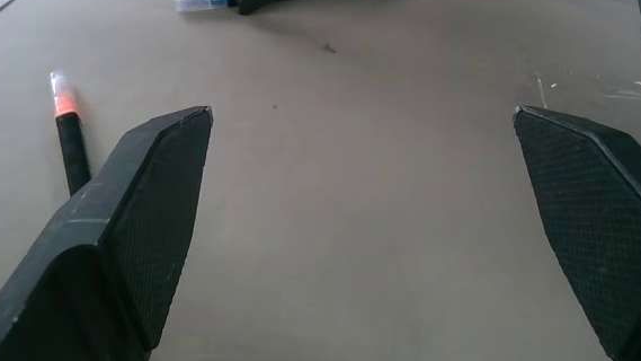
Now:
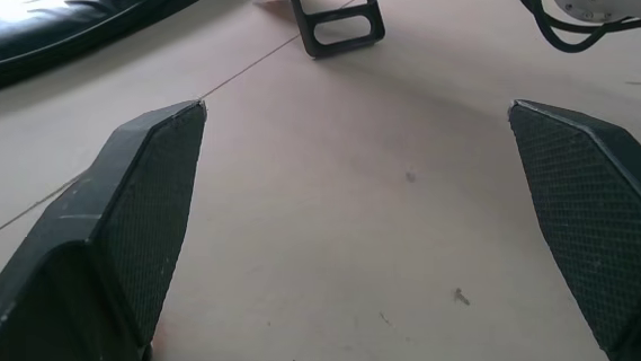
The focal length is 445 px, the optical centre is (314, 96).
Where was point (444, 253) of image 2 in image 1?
[317, 23]
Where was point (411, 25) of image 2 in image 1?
out of view
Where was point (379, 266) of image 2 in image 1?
[263, 40]
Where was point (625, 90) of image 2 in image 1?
out of view
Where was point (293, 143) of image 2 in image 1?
out of view
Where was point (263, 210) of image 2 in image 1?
[160, 18]
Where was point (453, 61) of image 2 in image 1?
out of view
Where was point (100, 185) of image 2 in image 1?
on the gripper
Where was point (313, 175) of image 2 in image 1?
out of view
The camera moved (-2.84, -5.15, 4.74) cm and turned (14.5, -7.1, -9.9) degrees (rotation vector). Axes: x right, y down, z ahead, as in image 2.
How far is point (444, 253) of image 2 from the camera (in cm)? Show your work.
In image 1: (317, 23)
Lens distortion: small
Corrected for the turn = (317, 23) rotated by (-14.5, 7.1, 9.9) degrees = (375, 142)
Shift in y = 142 - 253 = -111 px
Pixels from centre = 142 - 96 = 46 px
Depth = (focal length × move down - pixels from centre × move ahead) / shift = (445 × (-5.15) - 46 × 4.74) / (-111) = (-2291.75 - 218.04) / (-111) = -2509.79 / (-111) = 22.6 cm
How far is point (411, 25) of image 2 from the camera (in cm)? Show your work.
In image 1: out of view, so can't triangulate
Estimated depth ≈ 43.9 cm
